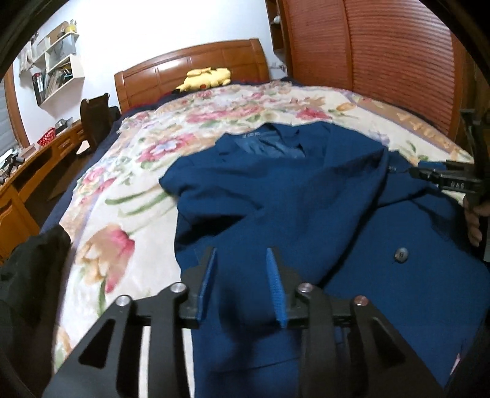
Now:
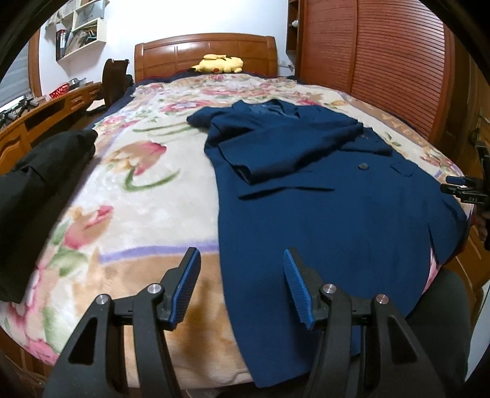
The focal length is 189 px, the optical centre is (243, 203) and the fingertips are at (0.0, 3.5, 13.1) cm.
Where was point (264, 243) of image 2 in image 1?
out of view
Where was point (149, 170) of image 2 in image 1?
[118, 287]
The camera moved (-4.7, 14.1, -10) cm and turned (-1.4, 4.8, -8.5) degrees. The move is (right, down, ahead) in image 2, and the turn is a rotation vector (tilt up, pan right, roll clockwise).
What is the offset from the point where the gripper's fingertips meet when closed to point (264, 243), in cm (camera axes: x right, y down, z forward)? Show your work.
Same point in image 1: out of view, so can't triangulate
Depth by eye ≈ 15.8 cm
Right of the camera = (x − centre x) × depth / focal length = (264 − 243) × 15.8 / 189 = 1.8 cm
Down from the camera = (y − centre y) × depth / focal length = (243 − 203) × 15.8 / 189 = 3.3 cm
Offset = (right, down, depth) − fingertips = (1.8, 3.3, 15.8) − (0.0, 3.5, 13.1) = (1.8, -0.2, 2.7) cm
Between the fingers? no
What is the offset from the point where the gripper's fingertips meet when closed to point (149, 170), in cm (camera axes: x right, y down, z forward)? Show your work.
Same point in image 1: (118, 287)
Lens distortion: too large to triangulate
Depth by eye ≈ 28.5 cm
Right of the camera ≈ -15.8 cm
Down from the camera ≈ -5.5 cm
Offset = (right, down, depth) − fingertips = (-15.8, -5.5, 28.5) − (0.0, 3.5, 13.1) = (-15.8, -9.0, 15.4) cm
Between the fingers? no
